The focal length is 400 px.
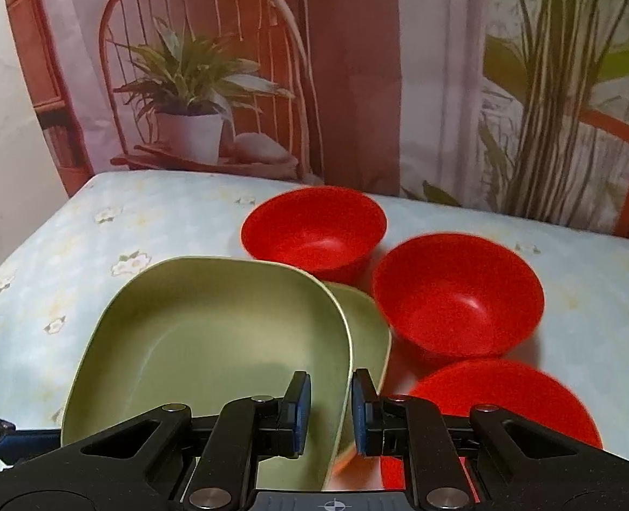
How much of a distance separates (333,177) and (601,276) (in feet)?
1.216

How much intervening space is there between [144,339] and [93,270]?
0.262m

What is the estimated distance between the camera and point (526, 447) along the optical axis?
0.231ft

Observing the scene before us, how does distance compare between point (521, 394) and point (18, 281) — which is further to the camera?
point (18, 281)

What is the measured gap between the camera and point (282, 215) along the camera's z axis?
1.185 feet

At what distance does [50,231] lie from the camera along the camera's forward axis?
48.0 cm

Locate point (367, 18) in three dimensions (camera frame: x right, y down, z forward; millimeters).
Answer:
(56, -264, 389)

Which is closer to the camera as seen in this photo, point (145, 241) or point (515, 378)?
point (515, 378)

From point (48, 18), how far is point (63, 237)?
48.4 cm

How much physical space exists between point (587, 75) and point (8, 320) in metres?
0.664

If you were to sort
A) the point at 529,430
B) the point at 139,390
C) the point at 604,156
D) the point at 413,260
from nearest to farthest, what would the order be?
1. the point at 529,430
2. the point at 139,390
3. the point at 413,260
4. the point at 604,156

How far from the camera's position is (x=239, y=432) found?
0.253ft

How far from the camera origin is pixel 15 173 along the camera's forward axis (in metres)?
0.866

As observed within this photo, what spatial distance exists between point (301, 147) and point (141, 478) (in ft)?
1.731

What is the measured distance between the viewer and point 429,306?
0.296m

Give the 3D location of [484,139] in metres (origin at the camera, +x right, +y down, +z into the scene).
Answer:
(0.191, -0.136, 0.419)

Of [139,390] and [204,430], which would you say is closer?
[204,430]

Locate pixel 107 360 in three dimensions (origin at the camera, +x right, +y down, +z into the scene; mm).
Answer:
(-101, 48, 172)

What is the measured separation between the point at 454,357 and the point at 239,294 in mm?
121

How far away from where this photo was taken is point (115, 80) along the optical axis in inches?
23.54

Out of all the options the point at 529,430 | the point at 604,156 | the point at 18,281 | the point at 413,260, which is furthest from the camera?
the point at 18,281

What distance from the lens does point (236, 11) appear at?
0.441 m

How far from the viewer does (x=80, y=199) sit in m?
0.537
